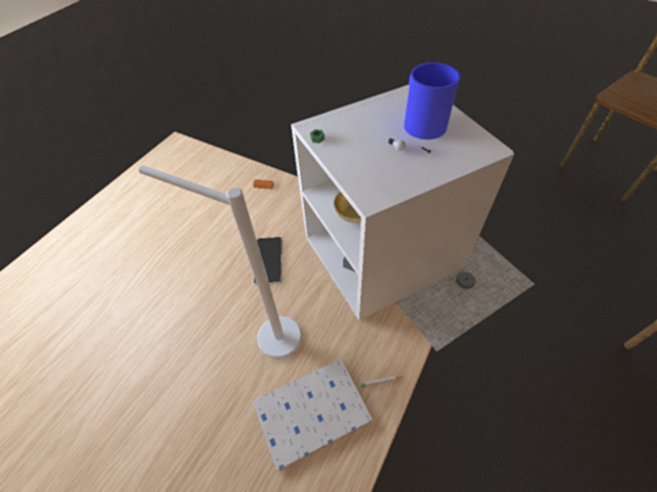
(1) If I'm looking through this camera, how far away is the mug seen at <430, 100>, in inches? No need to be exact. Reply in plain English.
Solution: It's about 27 inches away.
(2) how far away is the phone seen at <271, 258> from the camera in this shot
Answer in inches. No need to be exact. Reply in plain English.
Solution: 41 inches from the camera.
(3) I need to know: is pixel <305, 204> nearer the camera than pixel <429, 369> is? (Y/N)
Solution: Y
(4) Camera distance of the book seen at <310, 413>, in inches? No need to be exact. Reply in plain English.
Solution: It's about 31 inches away.
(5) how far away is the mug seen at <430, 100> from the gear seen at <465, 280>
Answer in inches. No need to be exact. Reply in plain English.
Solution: Around 19 inches, point to point.
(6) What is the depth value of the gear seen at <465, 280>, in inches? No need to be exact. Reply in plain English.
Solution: I'd say 38 inches.
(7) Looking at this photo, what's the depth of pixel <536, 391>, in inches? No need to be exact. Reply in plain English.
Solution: Looks like 62 inches.
